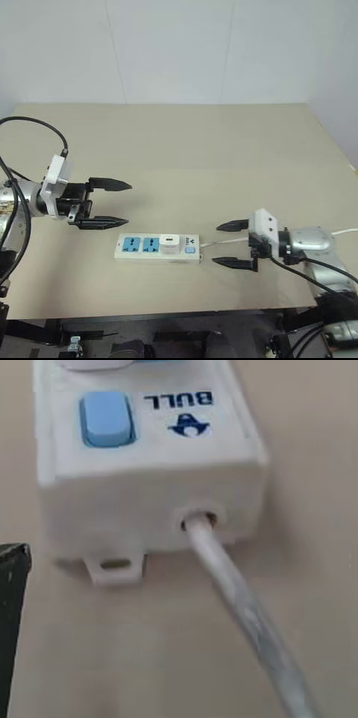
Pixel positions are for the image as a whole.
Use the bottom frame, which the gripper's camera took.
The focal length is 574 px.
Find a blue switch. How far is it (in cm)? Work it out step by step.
Pixel: (105, 420)
Edge pixels: (81, 420), (132, 420)
Apparent size = 132 − 81 = 51 px
Actual size ≈ 1.3 cm
Distance = focal length × actual size ÷ apparent size = 574 × 1.3 ÷ 51 = 14.6 cm
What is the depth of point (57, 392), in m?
0.156
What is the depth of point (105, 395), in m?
0.150
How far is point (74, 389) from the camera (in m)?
0.157
